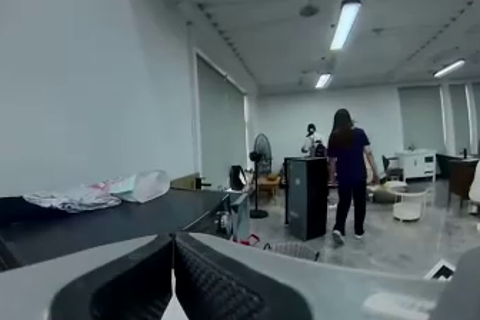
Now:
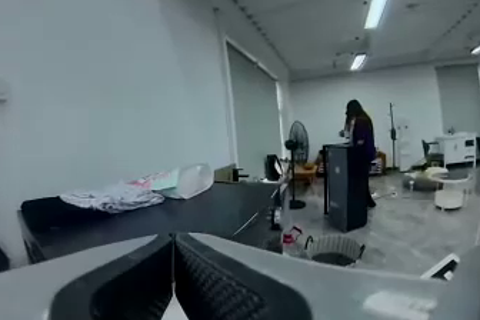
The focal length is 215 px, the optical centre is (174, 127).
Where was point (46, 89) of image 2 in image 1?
[15, 91]
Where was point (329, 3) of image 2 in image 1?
[298, 24]
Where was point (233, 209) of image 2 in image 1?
[188, 214]
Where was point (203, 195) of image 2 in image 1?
[158, 199]
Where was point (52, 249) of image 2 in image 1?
[15, 245]
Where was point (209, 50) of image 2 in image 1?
[179, 63]
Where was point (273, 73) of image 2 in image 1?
[242, 87]
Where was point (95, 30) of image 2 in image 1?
[67, 37]
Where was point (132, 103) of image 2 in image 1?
[98, 110]
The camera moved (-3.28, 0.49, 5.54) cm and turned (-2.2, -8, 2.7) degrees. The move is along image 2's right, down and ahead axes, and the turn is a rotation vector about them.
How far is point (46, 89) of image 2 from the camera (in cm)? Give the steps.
Same point in image 1: (15, 91)
Lens distortion: too large to triangulate
Estimated depth ≈ 81.9 cm
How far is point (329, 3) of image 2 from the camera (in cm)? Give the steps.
Same point in image 1: (298, 24)
Lens distortion: too large to triangulate
Estimated depth ≈ 223.9 cm
